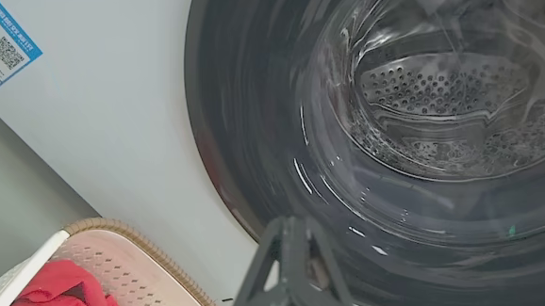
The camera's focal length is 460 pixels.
- What's the depth of pixel 479,71 in this frame, in centimetres?
- 43.0 centimeters
- What's the depth of pixel 344,170 in this frame, in centimetres?
- 47.0 centimeters
- What's the depth of pixel 520,146 in this frame, in centimetres?
- 45.1 centimeters
- What's the depth of pixel 74,163 in this frame, in centimetres?
- 51.6 centimeters
- What's the depth of pixel 218,281 in this frame, in centimetres?
- 56.1 centimeters
